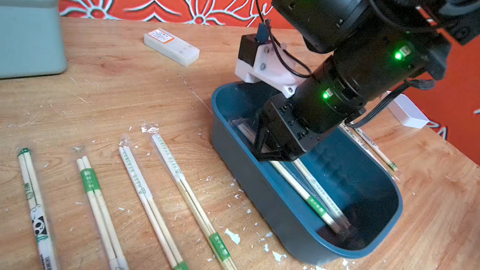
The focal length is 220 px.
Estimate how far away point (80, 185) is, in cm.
22.8
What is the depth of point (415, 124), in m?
0.543
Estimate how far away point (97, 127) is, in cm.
27.7
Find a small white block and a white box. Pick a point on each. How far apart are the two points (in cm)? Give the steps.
Small white block: pixel (160, 40), depth ≈ 41.3 cm
White box: pixel (401, 107), depth ≈ 56.6 cm
Offset across the image ≈ 58.1 cm
Depth offset = 56.6 - 41.3 = 15.3 cm
Distance = √(offset across the image² + depth offset²) = √(58.1² + 15.3²) = 60.1 cm
